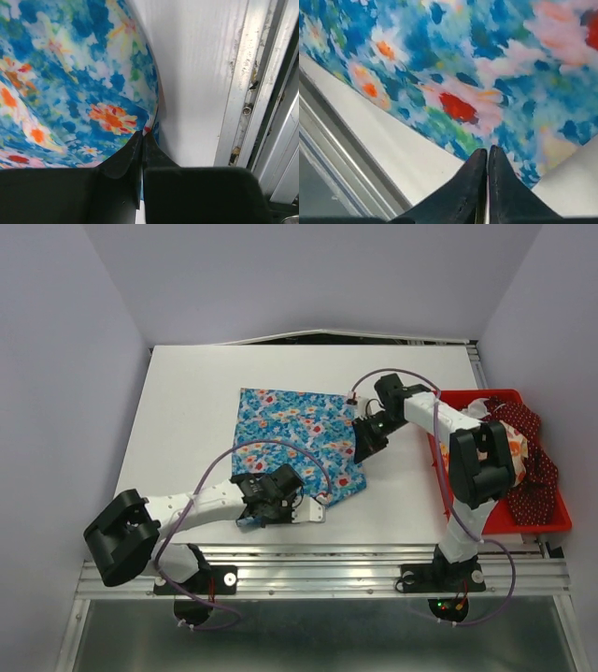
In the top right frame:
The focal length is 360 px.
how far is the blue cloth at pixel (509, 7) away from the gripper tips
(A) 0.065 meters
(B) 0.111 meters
A
